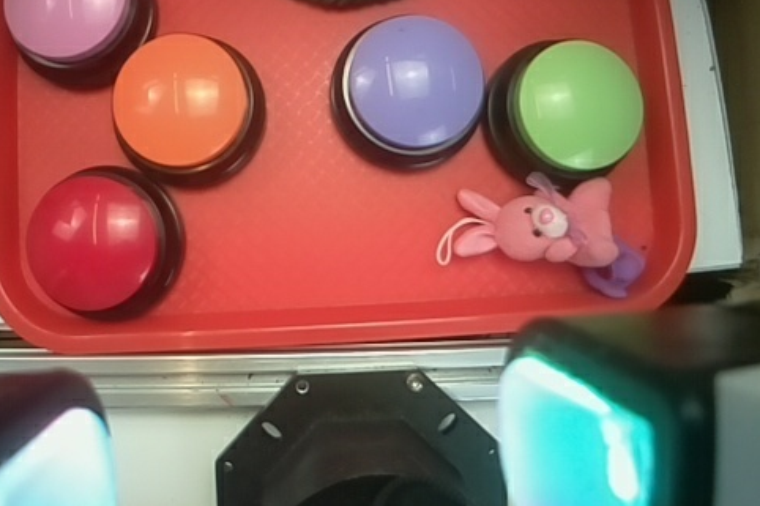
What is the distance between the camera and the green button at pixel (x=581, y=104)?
268 millimetres.

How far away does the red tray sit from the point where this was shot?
292 millimetres.

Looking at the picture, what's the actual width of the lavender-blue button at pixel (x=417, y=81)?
75 millimetres.

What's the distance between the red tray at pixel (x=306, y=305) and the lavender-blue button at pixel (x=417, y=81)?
135 millimetres.

